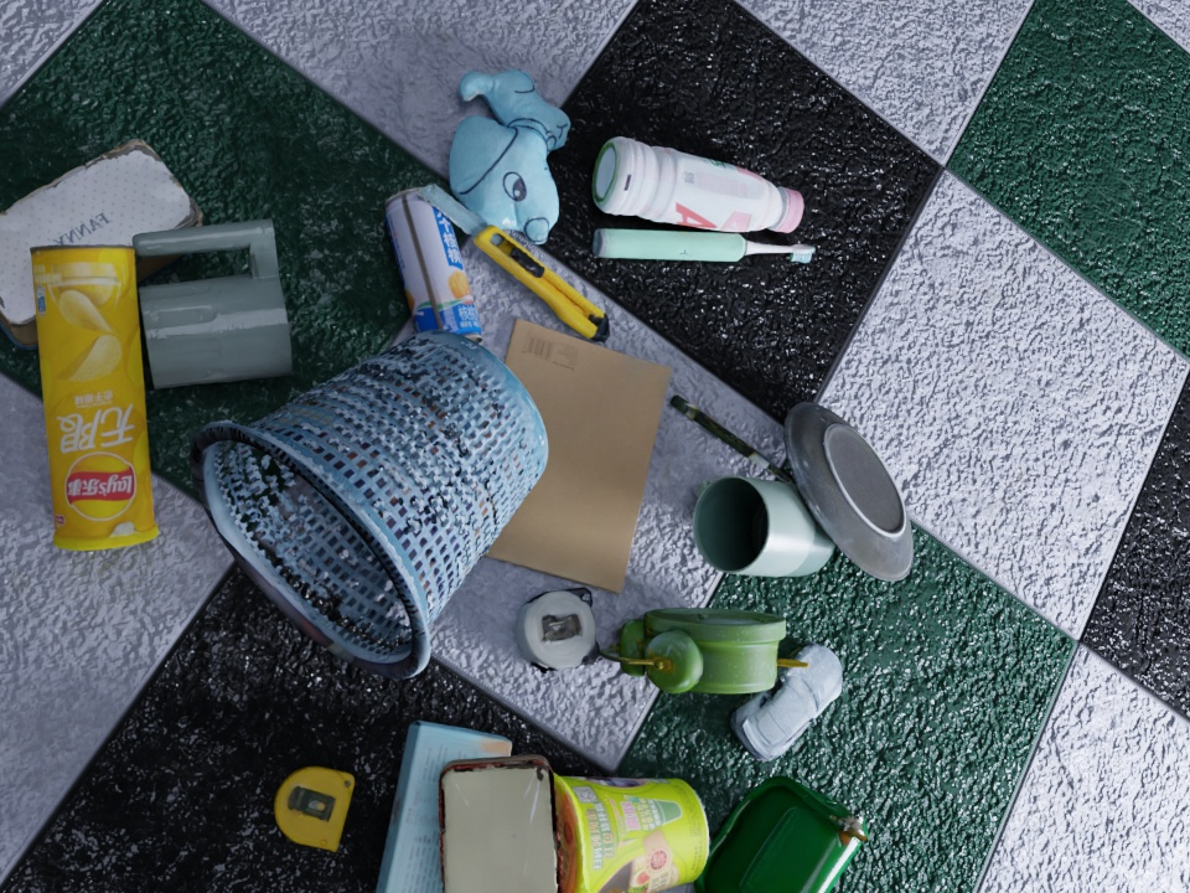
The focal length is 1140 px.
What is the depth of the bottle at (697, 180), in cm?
104.7
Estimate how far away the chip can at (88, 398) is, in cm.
81.3
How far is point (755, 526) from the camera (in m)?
0.943
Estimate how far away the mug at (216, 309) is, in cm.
86.7
